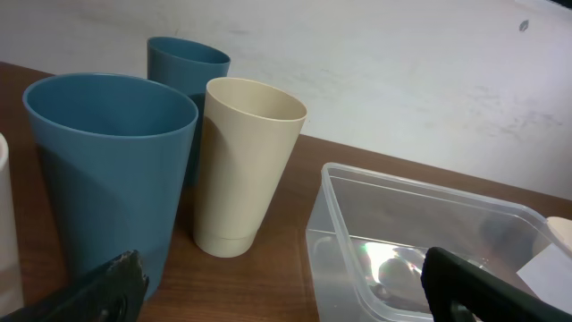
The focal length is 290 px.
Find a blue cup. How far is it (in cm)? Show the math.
Pixel: (113, 121)
Edge pixels: (73, 276), (117, 75)
Size in pixels = sqrt((117 - 73)^2 + (276 - 75)^2) = 206 px
Physical size: about 14.3 cm
Depth = focal length * physical size / size in pixels = 290 * 14.3 / 206 = 20.1 cm
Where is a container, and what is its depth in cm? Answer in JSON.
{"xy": [384, 216], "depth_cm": 37.4}
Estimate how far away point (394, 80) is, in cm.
59.8
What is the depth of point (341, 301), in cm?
23.3
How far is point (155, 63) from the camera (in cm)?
29.4
